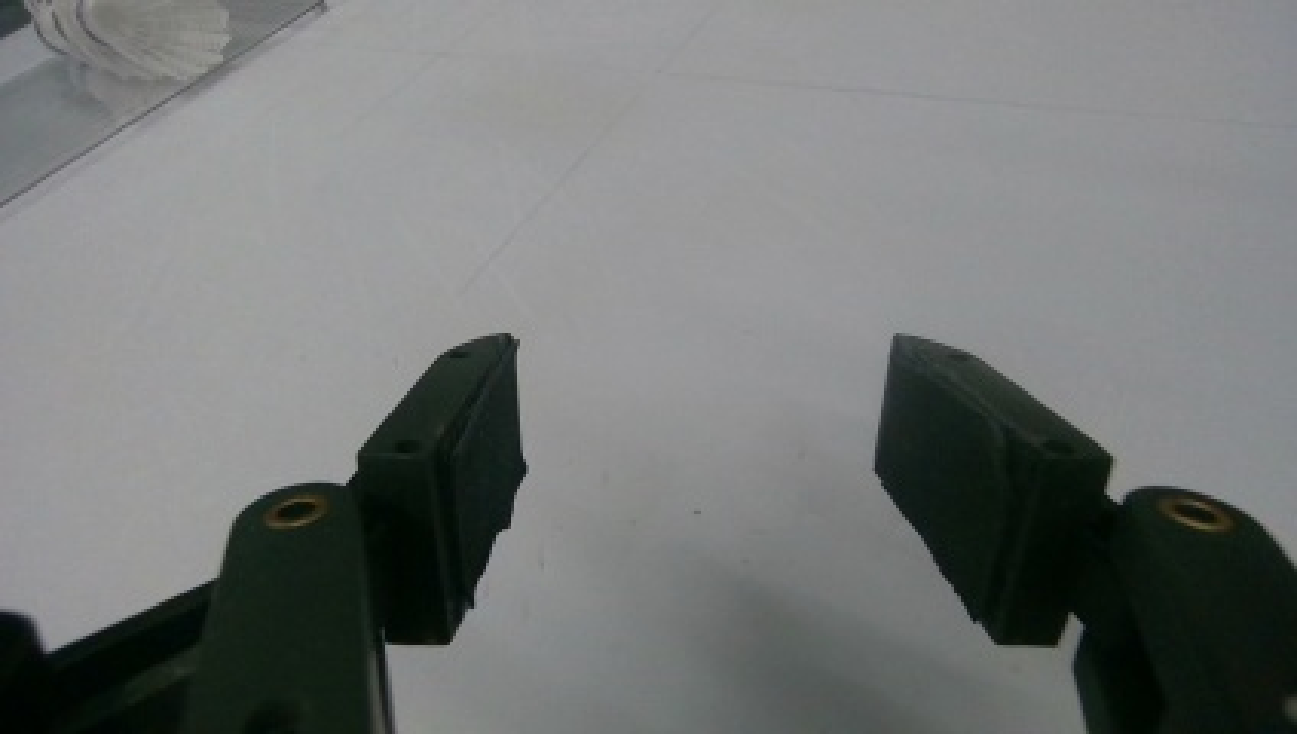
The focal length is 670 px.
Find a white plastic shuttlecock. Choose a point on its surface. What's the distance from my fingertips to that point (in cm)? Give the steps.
Where the fingertips would meet: pixel (700, 405), depth ≈ 11.2 cm
White plastic shuttlecock: pixel (145, 38), depth ≈ 35.7 cm
Ahead = object depth - fingertip depth = 35.7 - 11.2 = 24.5 cm
Right of the fingertips ≈ -28.0 cm
Down from the fingertips ≈ -18.4 cm
Straight-line distance = √(ahead² + right² + down²) = √(24.5² + (-28.0)² + (-18.4)²) = 41.5 cm
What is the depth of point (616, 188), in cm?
22.5
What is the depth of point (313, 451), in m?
0.174
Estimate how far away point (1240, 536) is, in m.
0.062
